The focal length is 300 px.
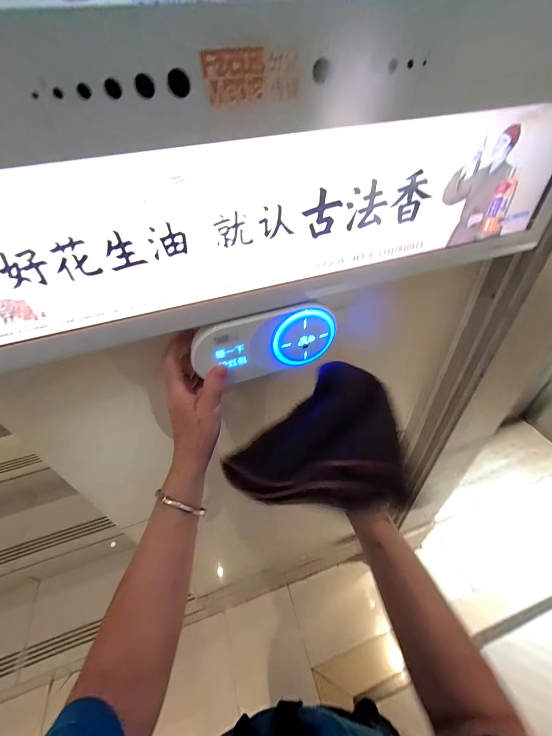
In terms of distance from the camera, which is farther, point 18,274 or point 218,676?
point 218,676

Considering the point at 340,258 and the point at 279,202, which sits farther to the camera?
the point at 340,258

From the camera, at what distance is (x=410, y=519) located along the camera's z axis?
3.490 feet

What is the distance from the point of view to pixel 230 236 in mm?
236

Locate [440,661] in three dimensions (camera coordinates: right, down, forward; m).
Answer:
(0.147, 0.261, 0.280)

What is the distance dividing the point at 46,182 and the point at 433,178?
29.3 cm

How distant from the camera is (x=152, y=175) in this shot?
0.19 metres

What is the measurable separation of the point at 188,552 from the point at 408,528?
980mm

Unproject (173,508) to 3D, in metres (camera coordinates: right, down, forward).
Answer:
(-0.109, 0.146, 0.323)

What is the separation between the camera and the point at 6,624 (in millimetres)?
1073

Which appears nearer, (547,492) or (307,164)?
(307,164)

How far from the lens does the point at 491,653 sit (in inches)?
42.96

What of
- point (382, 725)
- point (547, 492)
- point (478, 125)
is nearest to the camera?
point (478, 125)

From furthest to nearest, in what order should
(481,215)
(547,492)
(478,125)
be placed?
(547,492) > (481,215) > (478,125)

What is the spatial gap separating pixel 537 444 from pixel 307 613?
4.455ft

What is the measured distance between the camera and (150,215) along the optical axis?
20.9 cm

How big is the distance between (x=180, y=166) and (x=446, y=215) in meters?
0.25

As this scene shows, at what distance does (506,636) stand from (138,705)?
4.591ft

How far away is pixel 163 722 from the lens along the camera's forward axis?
97.0 centimetres

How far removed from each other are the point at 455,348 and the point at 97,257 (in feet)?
1.75

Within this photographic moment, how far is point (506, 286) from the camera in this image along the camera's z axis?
405mm

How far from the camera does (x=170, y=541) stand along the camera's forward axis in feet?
1.05

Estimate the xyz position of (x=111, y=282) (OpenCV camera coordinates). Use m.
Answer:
(-0.130, -0.069, 0.233)
